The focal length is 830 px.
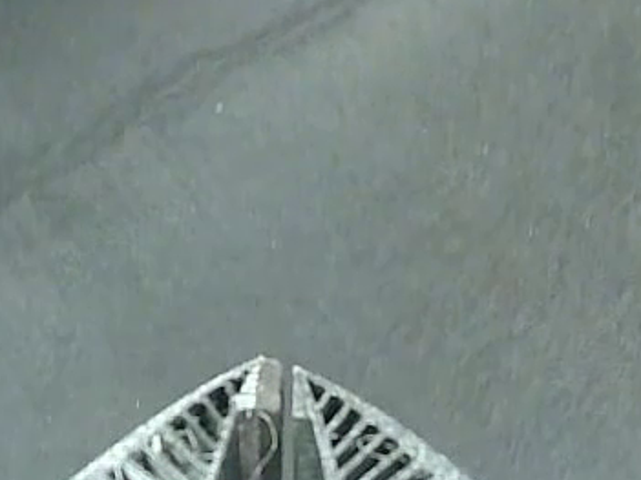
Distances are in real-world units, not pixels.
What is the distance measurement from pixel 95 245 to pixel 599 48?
200 mm

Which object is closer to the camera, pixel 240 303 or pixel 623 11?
pixel 240 303

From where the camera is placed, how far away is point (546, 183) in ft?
0.951

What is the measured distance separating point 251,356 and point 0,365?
75mm

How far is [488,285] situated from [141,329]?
11.2 centimetres

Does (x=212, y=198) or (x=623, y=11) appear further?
(x=623, y=11)

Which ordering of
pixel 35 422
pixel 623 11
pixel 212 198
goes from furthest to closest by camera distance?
pixel 623 11 > pixel 212 198 > pixel 35 422

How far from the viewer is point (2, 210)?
0.885 ft

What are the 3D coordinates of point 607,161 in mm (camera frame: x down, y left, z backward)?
(-28, -101, -296)

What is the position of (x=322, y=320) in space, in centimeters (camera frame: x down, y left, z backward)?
(2.5, -0.1, -26.1)

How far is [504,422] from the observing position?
25.0cm

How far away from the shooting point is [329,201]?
0.922 feet

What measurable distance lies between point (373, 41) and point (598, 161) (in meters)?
0.093

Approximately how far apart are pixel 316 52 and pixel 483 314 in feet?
0.382

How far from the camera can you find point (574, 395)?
0.256 m

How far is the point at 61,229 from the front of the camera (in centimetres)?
26.8

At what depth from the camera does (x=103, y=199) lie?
27.5 cm

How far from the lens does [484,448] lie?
0.246 meters

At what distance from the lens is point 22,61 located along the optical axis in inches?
11.72

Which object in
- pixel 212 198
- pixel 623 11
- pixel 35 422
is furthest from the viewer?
pixel 623 11

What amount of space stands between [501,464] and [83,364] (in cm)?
12.8

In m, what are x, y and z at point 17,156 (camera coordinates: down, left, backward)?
(-0.028, 0.102, -0.280)
